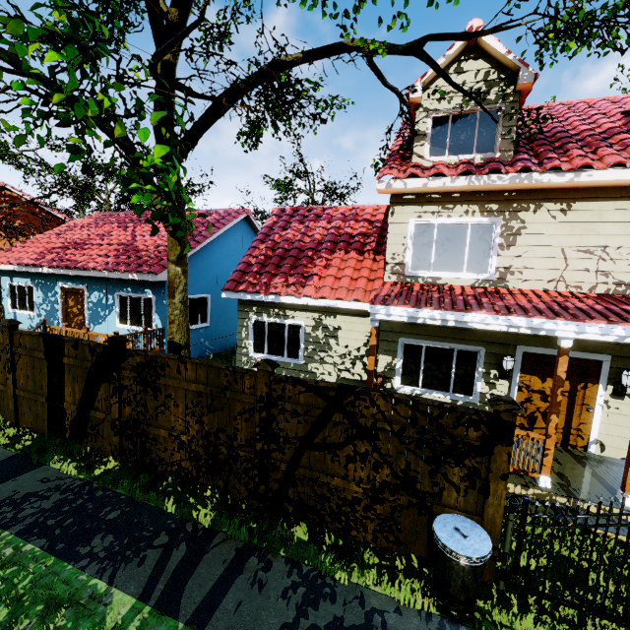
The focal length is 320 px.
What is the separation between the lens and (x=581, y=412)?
702 centimetres

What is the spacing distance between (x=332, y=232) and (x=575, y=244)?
6.72 metres

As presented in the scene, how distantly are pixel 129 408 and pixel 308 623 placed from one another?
15.6 ft

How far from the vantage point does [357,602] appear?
157 inches

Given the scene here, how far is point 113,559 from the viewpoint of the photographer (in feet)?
14.4

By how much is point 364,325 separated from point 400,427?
514 centimetres

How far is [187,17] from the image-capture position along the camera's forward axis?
19.9ft

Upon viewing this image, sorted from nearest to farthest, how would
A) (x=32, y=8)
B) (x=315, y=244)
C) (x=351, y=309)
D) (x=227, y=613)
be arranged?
(x=32, y=8) → (x=227, y=613) → (x=351, y=309) → (x=315, y=244)

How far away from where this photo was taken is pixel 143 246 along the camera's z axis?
1295 cm

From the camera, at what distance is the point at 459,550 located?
3.67 meters

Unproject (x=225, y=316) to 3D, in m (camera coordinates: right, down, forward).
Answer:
(-4.31, 0.07, 15.23)

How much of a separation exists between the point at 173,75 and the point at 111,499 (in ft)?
26.9

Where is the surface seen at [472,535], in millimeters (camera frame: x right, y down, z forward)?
(1952, 2731, 3893)

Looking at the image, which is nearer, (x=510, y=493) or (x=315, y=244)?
(x=510, y=493)

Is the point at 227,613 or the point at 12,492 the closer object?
the point at 227,613

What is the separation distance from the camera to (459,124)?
7.27m

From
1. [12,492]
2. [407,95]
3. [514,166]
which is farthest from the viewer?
[407,95]

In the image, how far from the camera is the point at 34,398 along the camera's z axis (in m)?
7.21

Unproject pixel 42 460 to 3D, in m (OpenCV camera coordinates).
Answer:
(-5.62, 3.00, 6.50)

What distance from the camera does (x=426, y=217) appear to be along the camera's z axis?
766cm

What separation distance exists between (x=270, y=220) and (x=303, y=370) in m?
6.17

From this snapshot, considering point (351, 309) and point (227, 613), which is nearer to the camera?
point (227, 613)

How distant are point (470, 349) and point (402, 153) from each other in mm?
5378
